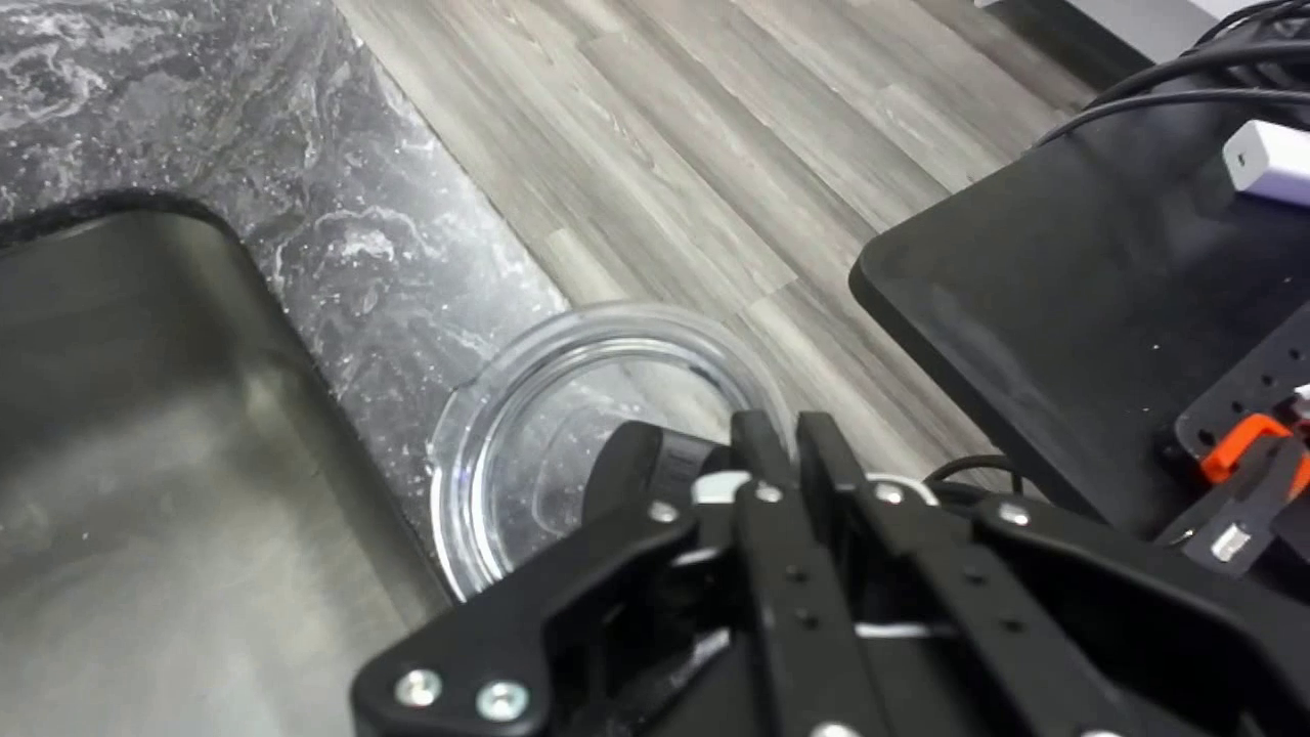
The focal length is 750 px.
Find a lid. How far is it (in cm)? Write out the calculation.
Position in the image: (620, 361)
Opposite edges: (431, 499), (733, 337)
Size in the image = √((733 - 431)² + (499 - 337)²) = 343 px
Actual size ≈ 8.7 cm
Distance from the camera = focal length × actual size / size in the image = 750 × 8.7 / 343 = 19.0 cm
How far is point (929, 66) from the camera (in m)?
1.683
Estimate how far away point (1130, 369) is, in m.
0.307
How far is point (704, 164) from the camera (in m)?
1.436
